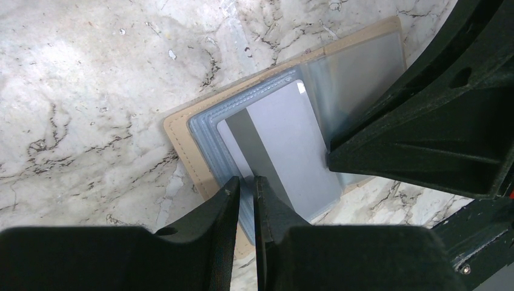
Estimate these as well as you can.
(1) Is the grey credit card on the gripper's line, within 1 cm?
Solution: No.
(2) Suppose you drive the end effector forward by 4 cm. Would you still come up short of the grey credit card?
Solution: No.
